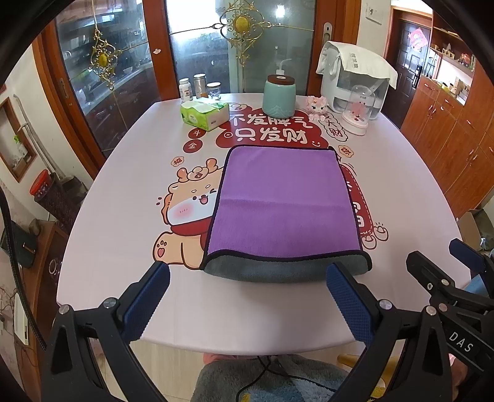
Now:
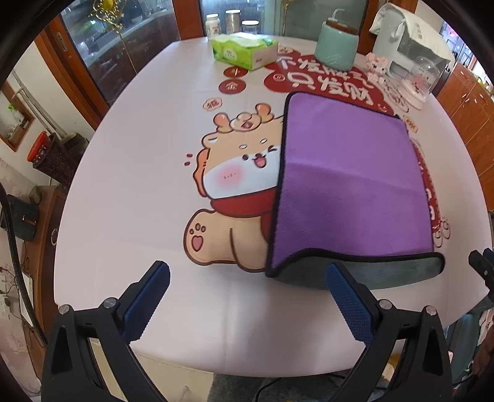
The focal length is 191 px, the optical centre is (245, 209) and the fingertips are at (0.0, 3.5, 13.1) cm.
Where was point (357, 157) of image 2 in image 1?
[278, 189]
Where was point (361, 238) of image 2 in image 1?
[275, 246]
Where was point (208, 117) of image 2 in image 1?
[174, 171]
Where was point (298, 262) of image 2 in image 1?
[217, 259]
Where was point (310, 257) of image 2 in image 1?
[224, 256]
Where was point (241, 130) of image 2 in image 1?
[194, 180]
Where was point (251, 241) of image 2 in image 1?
[194, 250]
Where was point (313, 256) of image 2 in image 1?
[227, 255]
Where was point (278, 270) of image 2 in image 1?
[204, 265]
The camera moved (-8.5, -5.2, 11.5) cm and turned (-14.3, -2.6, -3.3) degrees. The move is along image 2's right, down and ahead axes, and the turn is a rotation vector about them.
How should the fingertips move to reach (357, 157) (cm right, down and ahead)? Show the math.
Match in image 1: (278, 189)
Lens distortion: too large to triangulate
Depth ≈ 25.5 cm
Right of the camera ≈ 17.7 cm
Down from the camera ≈ -8.2 cm
From the fingertips = (right, down, depth) - fingertips = (17.7, -8.2, 25.5) - (0.0, 3.5, 13.1) = (17.7, -11.7, 12.4) cm
Between the fingers? no
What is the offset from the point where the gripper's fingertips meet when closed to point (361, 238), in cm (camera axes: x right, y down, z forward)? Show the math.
Match in image 1: (275, 246)
Lens distortion: too large to triangulate
Depth ≈ 21.2 cm
Right of the camera ≈ 15.1 cm
Down from the camera ≈ 3.8 cm
From the fingertips = (right, down, depth) - fingertips = (15.1, 3.8, 21.2) - (0.0, 3.5, 13.1) = (15.1, 0.3, 8.1) cm
Between the fingers? no
